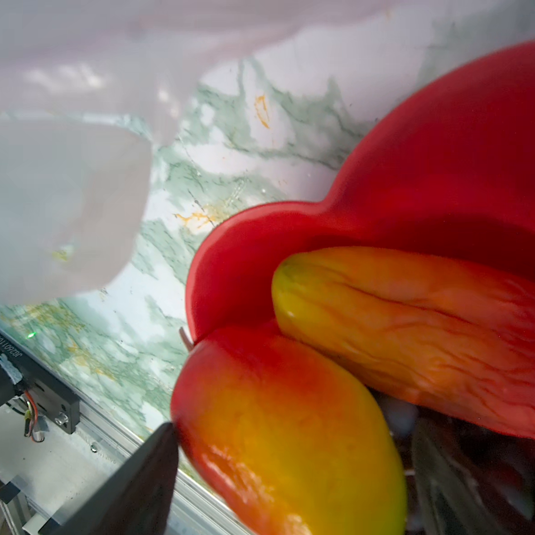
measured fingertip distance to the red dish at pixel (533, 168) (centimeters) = 10
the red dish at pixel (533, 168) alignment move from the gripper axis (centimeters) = right by 7 / up by 7
